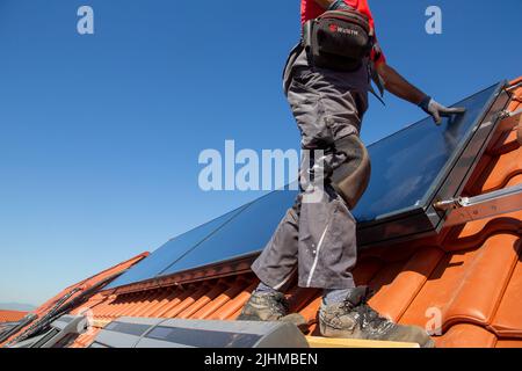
sensor-to-sock at (x=335, y=296) distance:
4.4 feet
the work boot at (x=365, y=322) depth (from camera):
4.2 feet
the black tool pouch depth:
5.1 feet
direct distance the sock at (x=335, y=296)–the work boot at (x=365, y=322):
0.4 feet
dist the black tool pouch at (x=339, y=39) to the white work glove at (x=439, y=109):
3.7 feet
